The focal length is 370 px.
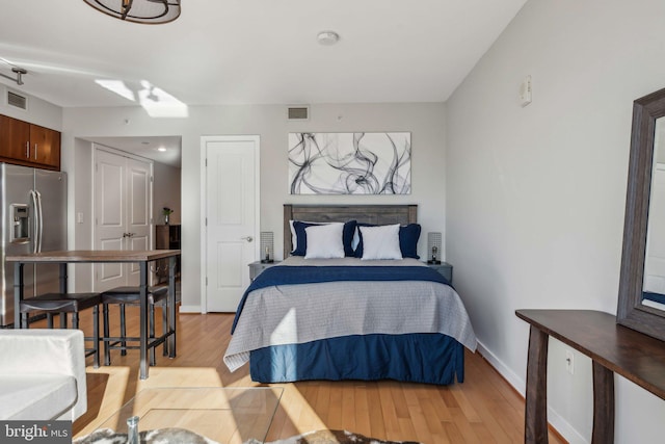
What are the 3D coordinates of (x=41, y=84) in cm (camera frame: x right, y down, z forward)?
(-308, -145, 393)

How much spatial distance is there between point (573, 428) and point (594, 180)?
1.26m

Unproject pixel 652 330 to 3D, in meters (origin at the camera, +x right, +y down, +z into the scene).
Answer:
(1.09, 0.37, 1.27)

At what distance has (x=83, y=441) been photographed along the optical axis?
1565 millimetres

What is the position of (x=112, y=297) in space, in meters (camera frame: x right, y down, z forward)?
(-1.73, 0.60, 2.92)

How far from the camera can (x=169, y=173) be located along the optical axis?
7.39 meters

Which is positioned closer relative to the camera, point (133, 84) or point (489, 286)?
point (489, 286)

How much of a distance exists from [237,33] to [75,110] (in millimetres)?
3114

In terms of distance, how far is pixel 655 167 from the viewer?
133 cm

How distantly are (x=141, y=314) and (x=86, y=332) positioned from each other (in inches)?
61.1

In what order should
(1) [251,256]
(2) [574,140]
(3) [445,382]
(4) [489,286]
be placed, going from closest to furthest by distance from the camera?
(2) [574,140] → (3) [445,382] → (4) [489,286] → (1) [251,256]

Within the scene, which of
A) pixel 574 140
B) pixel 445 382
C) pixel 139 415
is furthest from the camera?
pixel 445 382

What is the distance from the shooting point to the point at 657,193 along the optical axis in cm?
132

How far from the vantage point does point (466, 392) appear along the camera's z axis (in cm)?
252

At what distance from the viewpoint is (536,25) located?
2312mm

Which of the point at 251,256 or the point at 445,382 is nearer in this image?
the point at 445,382

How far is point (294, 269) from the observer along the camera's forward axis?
10.1 ft

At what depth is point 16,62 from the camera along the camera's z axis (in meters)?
3.41

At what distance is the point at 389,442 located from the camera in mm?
1929

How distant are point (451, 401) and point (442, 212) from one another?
257 centimetres

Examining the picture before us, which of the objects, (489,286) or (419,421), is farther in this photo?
(489,286)

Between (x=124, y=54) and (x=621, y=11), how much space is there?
11.5 feet

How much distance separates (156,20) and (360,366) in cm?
256
